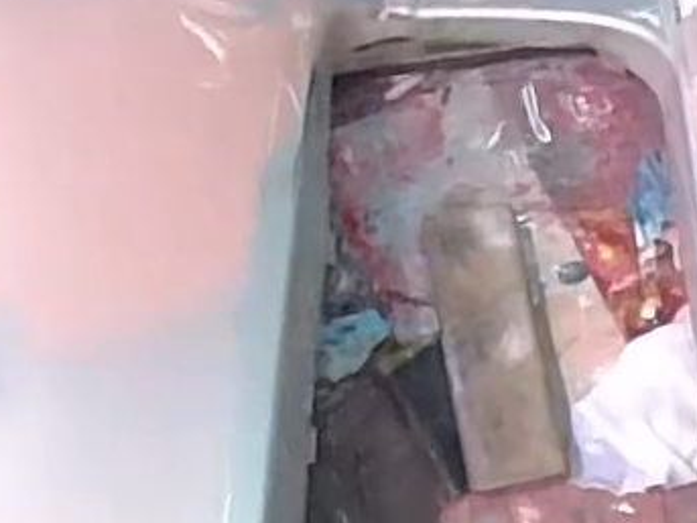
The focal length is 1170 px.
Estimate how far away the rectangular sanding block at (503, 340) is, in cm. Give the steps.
Opposite edges: (468, 187), (525, 486)
Physical size ≈ 14.9 cm
Apparent size = √((525 − 468)² + (486 − 187)²) = 304 px
Distance from the camera = focal length × physical size / apparent size = 1170 × 14.9 / 304 = 57.3 cm
